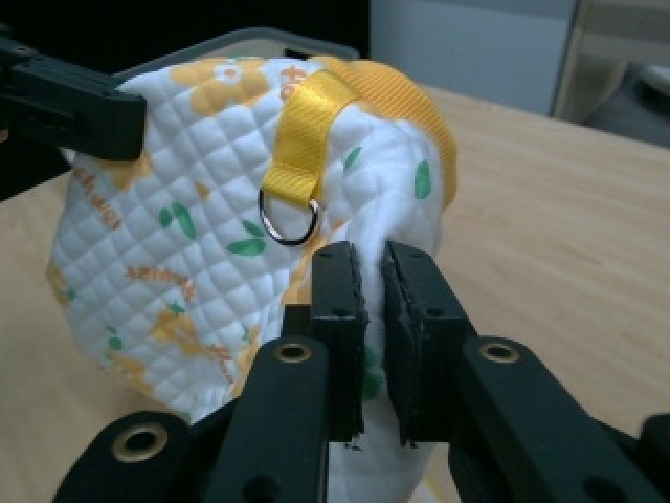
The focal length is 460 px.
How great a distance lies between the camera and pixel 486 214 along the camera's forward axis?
37.7 centimetres

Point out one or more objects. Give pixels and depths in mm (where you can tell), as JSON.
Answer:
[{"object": "small metal ring", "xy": [289, 223]}, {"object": "yellow strap", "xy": [304, 130], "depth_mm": 132}]

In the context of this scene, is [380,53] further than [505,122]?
Yes

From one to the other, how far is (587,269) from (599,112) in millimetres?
1520

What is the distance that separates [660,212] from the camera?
360mm

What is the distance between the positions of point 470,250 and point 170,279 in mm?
240

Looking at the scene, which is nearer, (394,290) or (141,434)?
(141,434)

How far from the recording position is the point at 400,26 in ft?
4.931

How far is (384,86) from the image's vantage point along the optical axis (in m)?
0.152

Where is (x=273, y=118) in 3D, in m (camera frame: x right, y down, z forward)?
(-0.019, -0.041, 0.141)

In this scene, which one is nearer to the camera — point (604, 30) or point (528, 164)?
point (528, 164)

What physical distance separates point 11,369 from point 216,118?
270 millimetres

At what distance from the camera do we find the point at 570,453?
0.167 feet

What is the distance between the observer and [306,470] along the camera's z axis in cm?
4.8

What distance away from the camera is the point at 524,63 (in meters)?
1.349

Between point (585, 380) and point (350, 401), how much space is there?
0.773 feet

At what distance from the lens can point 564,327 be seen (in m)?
0.288

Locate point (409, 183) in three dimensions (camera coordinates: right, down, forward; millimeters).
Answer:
(18, -16, 109)
